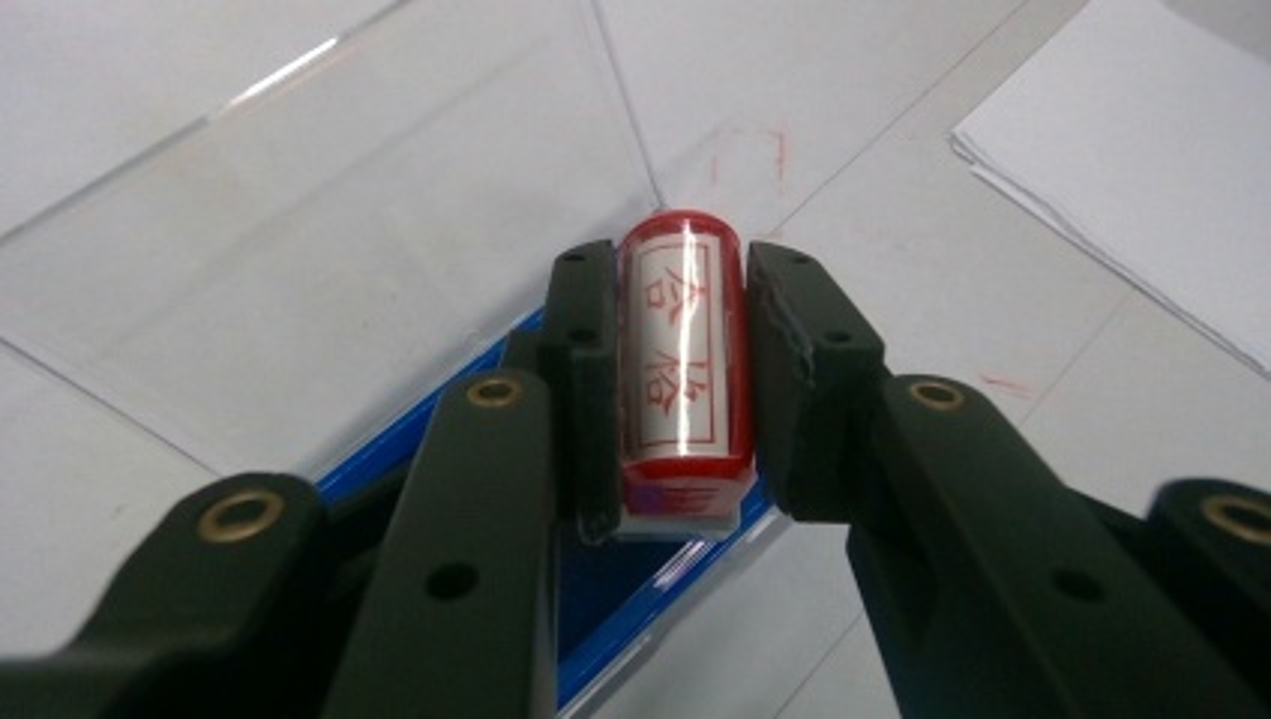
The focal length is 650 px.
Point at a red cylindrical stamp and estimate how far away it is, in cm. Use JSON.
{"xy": [681, 301], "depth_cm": 10.5}
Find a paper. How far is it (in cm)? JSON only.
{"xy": [1119, 136], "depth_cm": 21.9}
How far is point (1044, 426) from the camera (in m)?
0.184
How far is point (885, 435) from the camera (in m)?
0.076
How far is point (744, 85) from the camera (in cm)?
23.4
